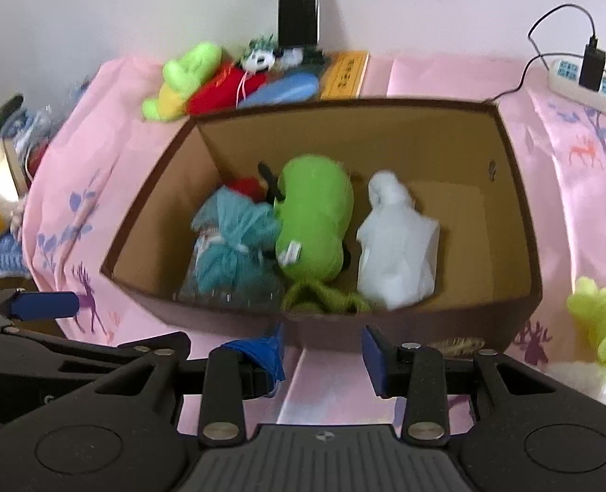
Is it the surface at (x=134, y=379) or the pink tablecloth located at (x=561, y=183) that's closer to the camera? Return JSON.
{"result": "surface at (x=134, y=379)"}
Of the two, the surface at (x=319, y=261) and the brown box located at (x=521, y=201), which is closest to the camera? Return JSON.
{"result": "brown box located at (x=521, y=201)"}
